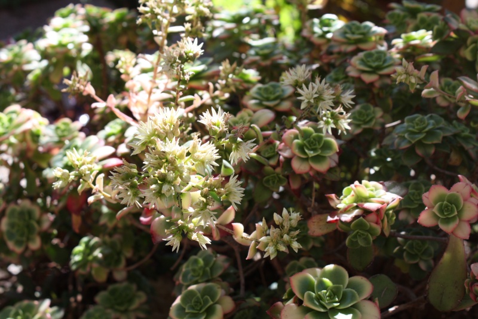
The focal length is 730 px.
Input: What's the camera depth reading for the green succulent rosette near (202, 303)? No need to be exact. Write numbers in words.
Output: sixty-nine centimetres
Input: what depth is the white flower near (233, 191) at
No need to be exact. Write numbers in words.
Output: sixty centimetres
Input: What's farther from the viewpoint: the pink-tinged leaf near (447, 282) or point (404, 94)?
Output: point (404, 94)
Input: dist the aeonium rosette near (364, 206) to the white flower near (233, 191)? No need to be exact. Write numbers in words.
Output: twelve centimetres
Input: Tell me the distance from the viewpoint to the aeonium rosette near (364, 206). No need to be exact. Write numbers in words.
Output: sixty-four centimetres
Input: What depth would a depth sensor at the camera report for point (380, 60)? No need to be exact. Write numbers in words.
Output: seventy-eight centimetres
